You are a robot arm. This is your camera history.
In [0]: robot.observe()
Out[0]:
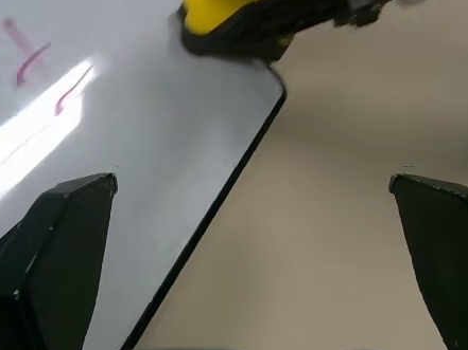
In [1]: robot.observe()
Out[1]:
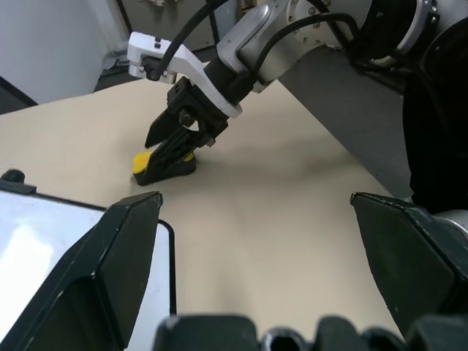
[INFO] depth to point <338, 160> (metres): 0.309
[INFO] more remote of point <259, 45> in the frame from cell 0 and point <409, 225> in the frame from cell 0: point <259, 45> in the frame from cell 0
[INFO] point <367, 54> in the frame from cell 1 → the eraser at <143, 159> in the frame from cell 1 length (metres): 0.249
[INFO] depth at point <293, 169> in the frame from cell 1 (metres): 0.306
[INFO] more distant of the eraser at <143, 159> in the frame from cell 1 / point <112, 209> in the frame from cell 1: eraser at <143, 159> in the frame from cell 1
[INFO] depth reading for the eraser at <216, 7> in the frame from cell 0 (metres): 0.236
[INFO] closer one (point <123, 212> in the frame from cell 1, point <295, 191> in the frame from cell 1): point <123, 212> in the frame from cell 1
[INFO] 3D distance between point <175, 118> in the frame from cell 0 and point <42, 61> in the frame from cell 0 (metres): 0.068
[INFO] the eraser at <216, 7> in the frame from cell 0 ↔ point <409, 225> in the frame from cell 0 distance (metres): 0.183
